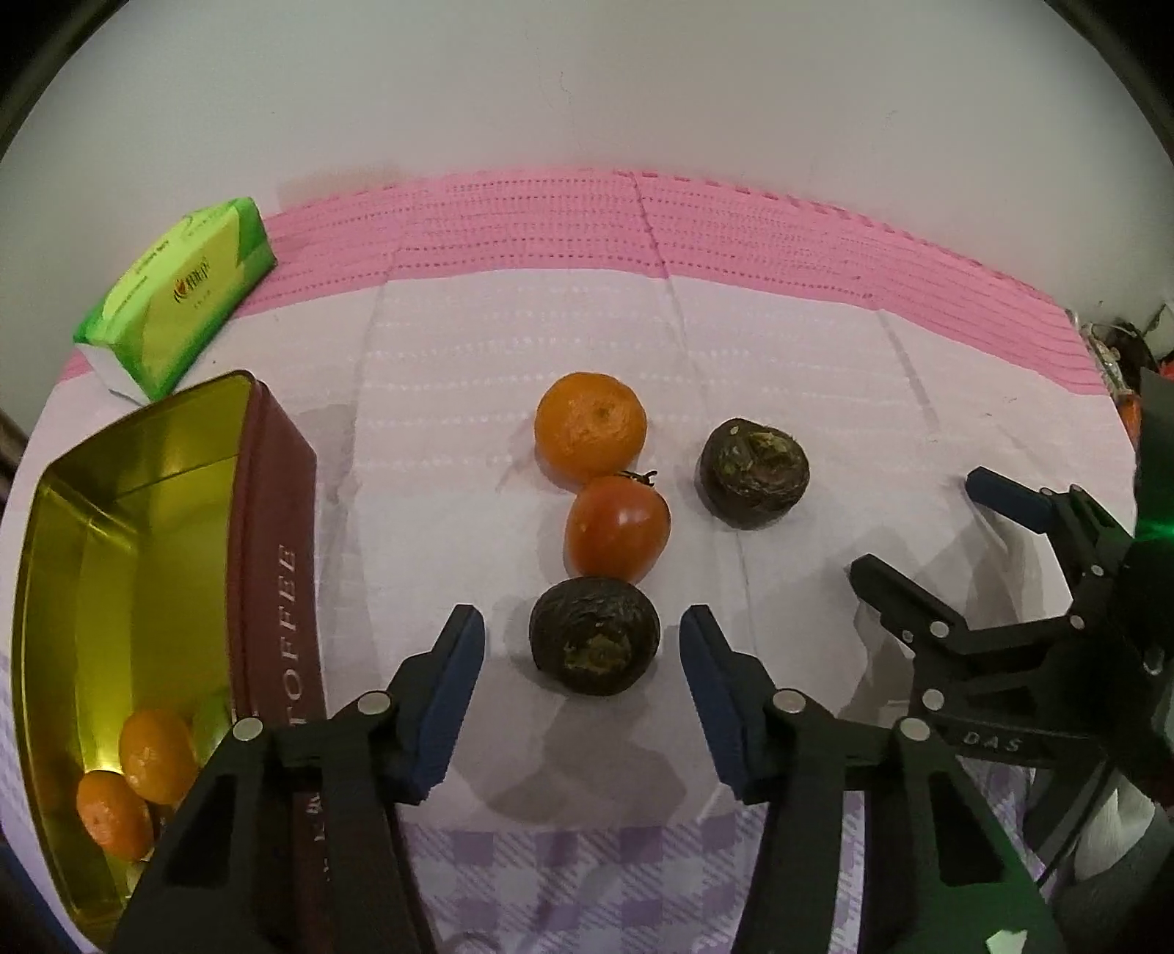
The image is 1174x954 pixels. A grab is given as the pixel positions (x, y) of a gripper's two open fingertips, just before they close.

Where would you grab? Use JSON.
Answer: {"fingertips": [[681, 431], [809, 531]]}

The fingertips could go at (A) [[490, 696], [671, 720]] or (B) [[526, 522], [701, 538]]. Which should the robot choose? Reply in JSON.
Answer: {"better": "B", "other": "slips"}

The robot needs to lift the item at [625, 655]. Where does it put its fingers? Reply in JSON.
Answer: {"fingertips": [[508, 572], [685, 594]]}

